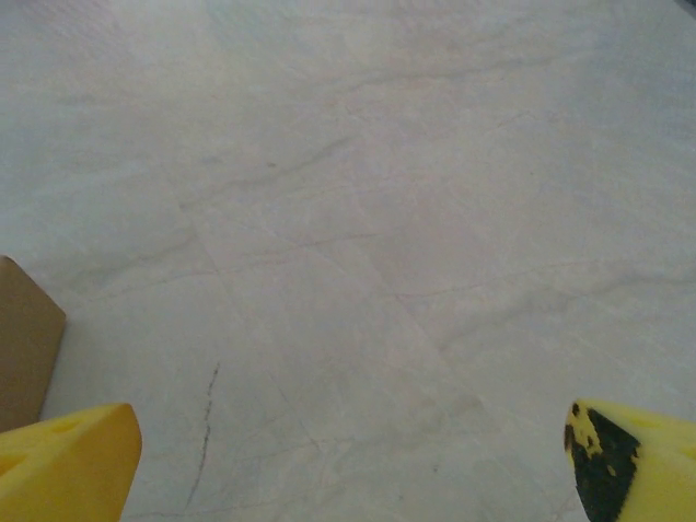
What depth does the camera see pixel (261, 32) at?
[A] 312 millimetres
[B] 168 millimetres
A
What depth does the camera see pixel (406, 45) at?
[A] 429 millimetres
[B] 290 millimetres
B
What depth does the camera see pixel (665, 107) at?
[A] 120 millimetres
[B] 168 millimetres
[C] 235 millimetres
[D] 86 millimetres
C
